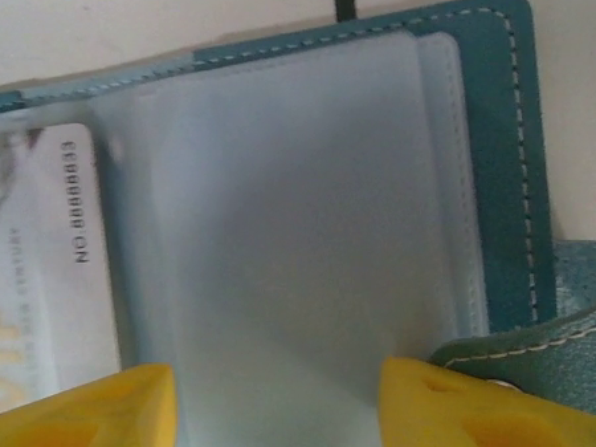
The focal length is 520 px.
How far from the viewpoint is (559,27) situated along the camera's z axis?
86 millimetres

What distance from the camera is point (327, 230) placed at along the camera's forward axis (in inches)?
3.67

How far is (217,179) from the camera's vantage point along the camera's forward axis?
0.097 m

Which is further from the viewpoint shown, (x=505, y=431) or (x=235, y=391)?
(x=235, y=391)

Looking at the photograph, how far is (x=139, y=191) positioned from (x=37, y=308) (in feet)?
0.116

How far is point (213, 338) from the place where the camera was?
10.2 centimetres

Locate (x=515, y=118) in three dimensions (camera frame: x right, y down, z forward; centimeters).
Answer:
(3.5, -1.7, 8.7)

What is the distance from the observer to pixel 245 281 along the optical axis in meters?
0.099

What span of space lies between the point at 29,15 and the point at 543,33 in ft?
0.345

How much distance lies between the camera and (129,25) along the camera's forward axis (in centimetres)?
10.6

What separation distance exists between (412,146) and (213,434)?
0.222 ft

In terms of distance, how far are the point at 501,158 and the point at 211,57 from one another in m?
0.056

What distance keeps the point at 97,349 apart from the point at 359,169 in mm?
66

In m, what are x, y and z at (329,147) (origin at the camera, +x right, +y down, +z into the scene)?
(0.005, -0.013, 0.091)

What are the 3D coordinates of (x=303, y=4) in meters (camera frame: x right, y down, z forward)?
(0.001, -0.041, 0.096)

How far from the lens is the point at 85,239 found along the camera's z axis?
0.344ft

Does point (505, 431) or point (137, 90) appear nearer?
point (505, 431)

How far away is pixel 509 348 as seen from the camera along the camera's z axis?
83 mm

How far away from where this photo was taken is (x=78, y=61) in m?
0.110

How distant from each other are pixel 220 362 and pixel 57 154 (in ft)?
0.175
